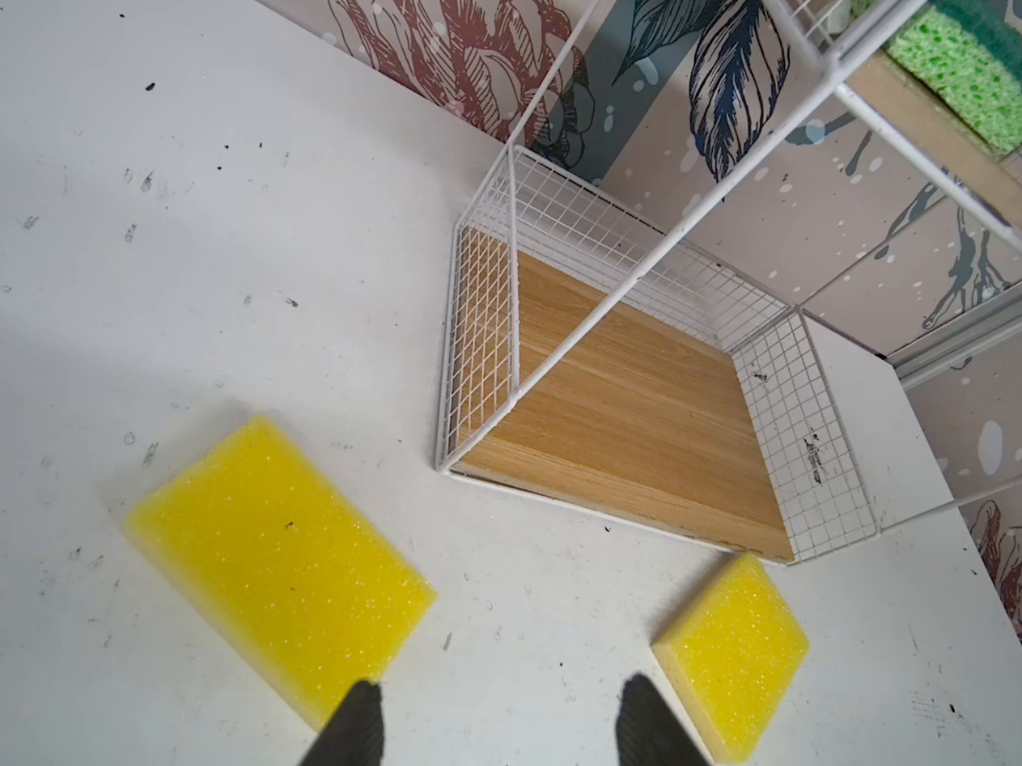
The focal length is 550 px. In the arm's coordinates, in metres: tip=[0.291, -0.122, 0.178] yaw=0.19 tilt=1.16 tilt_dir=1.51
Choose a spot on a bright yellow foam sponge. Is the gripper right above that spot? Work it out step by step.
Bright yellow foam sponge: at (261, 543)
Spot straight below the gripper: (272, 765)
Offset right in the image ≈ -0.026 m
Offset up in the image ≈ 0.071 m
Image right, in the arm's axes = (cos(yaw), sin(yaw)) = (cos(0.19), sin(0.19)) = (0.982, 0.189)
Image up, in the arm's axes = (-sin(yaw), cos(yaw)) = (-0.189, 0.982)
Move = offset right × image right + offset up × image up = -0.026 × (0.982, 0.189) + 0.071 × (-0.189, 0.982) = (-0.039, 0.065) m
Target = tip + move = (0.291, -0.122) + (-0.039, 0.065) = (0.252, -0.057) m
Distance to move = √((-0.039)² + 0.065²) = 0.076 m
Lined up (within 0.02 m)? 0.076 ≥ 0.02, so no
